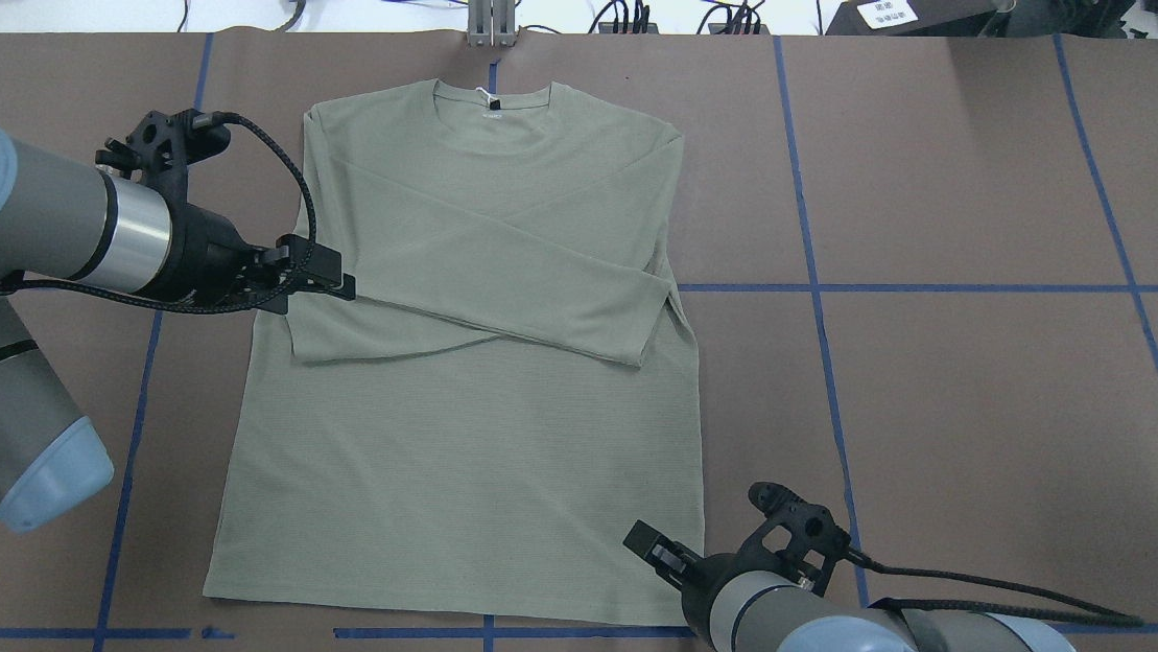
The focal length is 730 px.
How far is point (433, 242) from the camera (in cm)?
91.1
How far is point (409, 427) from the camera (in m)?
0.829
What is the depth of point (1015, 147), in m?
0.980
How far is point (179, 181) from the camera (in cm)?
50.8
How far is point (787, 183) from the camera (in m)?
0.962
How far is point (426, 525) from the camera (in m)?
0.792
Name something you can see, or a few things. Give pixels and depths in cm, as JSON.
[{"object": "aluminium frame post", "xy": [491, 23], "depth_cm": 98.9}]
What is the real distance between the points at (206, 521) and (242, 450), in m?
0.084
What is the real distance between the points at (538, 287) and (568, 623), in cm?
39.0
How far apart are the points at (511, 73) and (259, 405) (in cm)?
57.1
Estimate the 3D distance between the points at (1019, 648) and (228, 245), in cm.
58.2
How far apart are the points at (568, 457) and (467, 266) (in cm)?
26.8
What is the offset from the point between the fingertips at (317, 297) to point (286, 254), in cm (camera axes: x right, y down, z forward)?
0.8, -1.9, -11.9
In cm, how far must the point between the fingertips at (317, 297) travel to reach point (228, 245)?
13.8
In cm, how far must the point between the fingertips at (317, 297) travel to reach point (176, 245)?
17.5
